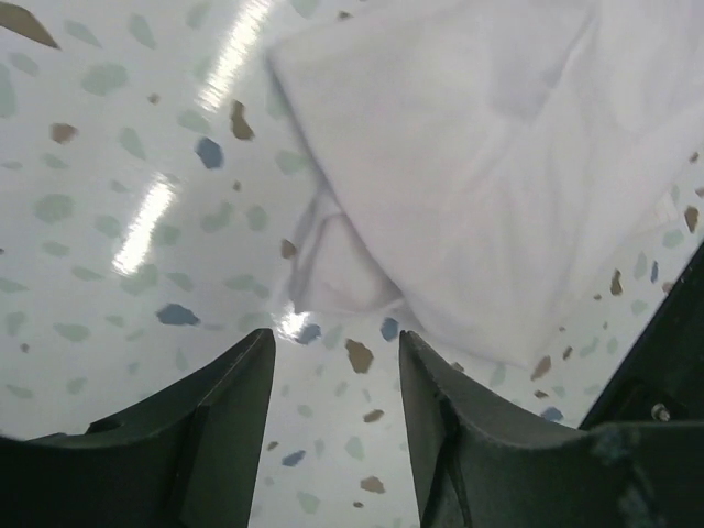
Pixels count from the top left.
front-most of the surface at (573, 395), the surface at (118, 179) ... the surface at (118, 179)
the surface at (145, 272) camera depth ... 22.3 centimetres
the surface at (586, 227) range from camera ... 28.7 centimetres
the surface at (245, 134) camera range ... 21.9 centimetres
